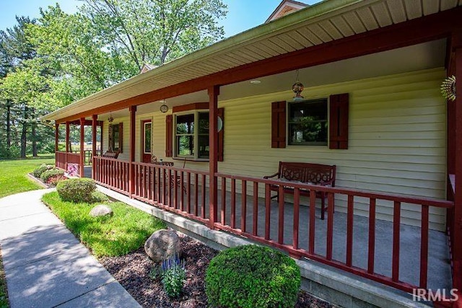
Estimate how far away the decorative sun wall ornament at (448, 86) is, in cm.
218.6
